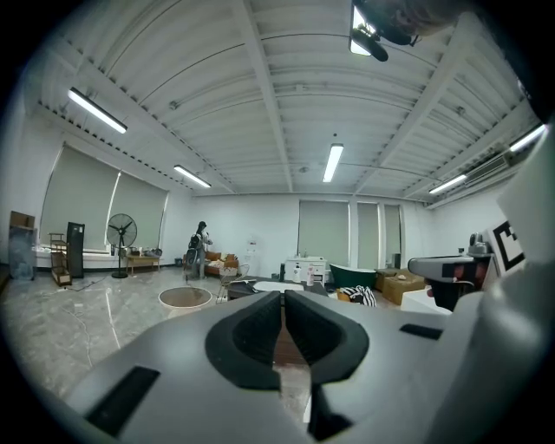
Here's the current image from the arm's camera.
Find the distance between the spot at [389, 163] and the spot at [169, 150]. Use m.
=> 4.70 meters
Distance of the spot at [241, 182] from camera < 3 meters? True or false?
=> false
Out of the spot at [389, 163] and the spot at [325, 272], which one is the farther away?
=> the spot at [325, 272]
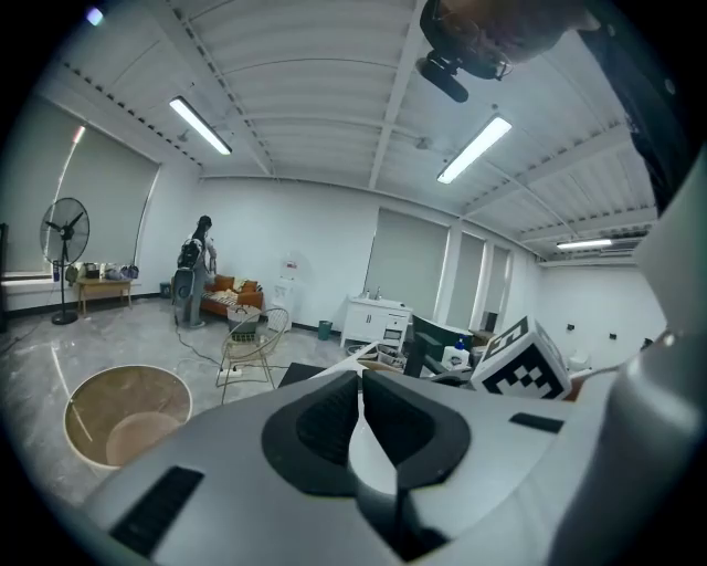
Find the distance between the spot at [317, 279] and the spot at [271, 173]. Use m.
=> 2.16 meters
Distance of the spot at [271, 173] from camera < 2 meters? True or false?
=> false
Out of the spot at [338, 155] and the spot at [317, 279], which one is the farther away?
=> the spot at [317, 279]
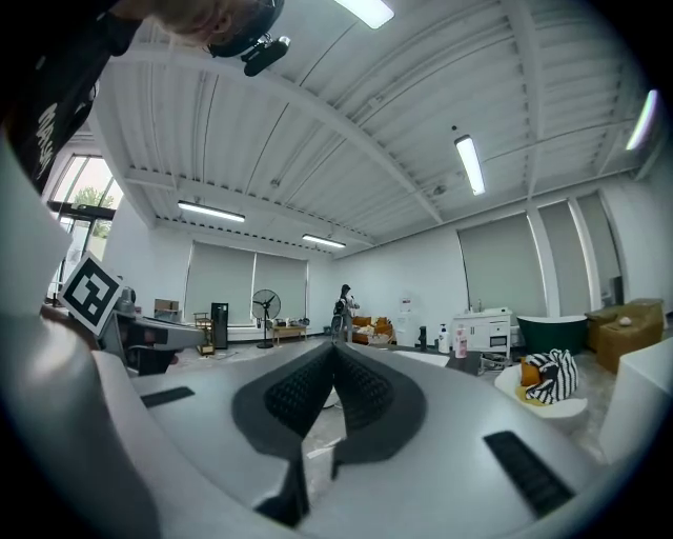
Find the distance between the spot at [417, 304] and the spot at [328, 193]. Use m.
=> 3.02 meters
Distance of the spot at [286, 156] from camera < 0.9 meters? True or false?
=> false
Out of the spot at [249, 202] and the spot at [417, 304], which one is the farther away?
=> the spot at [417, 304]
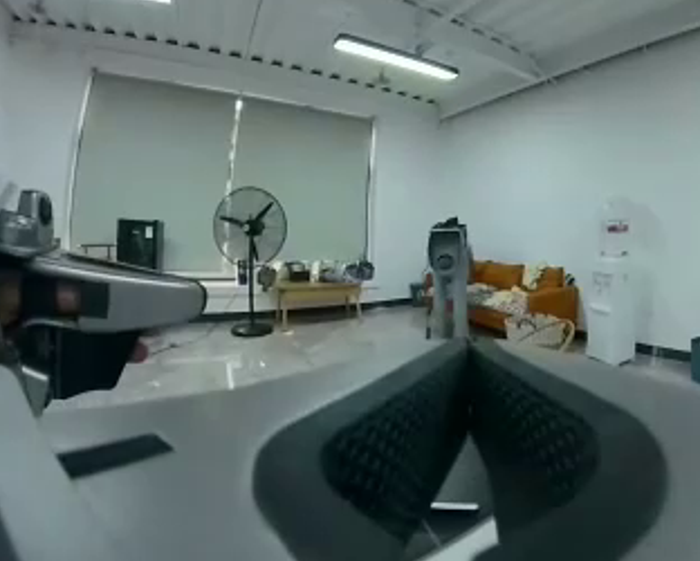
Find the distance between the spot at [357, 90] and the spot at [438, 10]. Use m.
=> 2.07 meters
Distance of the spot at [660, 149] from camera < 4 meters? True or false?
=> true
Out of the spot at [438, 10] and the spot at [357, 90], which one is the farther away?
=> the spot at [357, 90]
